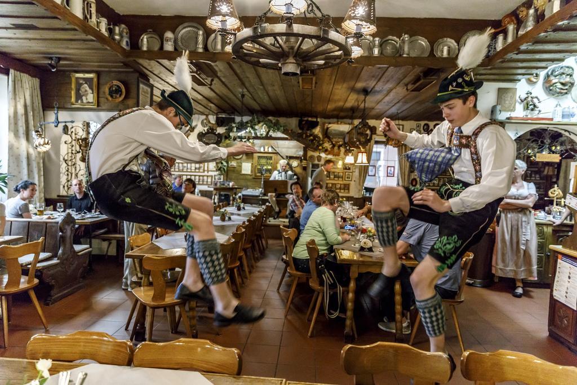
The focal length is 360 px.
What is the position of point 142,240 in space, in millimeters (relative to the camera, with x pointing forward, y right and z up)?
(4305, -1752, -574)

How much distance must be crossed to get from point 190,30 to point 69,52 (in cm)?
190

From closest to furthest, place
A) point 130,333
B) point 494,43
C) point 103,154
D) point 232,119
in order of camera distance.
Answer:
point 103,154 < point 130,333 < point 494,43 < point 232,119

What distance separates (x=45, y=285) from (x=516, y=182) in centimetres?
766

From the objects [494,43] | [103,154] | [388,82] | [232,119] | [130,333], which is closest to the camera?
[103,154]

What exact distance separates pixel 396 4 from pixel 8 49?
5889mm

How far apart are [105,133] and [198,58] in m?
3.66

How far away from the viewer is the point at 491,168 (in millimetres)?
1646

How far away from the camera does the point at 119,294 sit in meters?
5.33

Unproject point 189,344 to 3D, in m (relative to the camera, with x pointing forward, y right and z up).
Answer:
(1.88, -0.52, -0.80)

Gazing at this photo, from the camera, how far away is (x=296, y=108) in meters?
9.81

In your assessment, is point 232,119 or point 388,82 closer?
point 388,82

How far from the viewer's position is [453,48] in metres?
4.97

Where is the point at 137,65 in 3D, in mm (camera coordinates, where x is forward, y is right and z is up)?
(5664, -2376, 2008)

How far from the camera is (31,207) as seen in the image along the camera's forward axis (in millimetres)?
6258

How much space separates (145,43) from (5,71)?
113 inches

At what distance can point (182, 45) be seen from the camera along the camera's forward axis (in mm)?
5156

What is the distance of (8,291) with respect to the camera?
367cm

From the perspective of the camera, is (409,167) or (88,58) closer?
(88,58)

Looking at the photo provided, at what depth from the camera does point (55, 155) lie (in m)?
7.05

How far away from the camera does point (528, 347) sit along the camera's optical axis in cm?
404

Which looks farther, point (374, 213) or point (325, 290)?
point (325, 290)

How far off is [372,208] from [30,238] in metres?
5.55
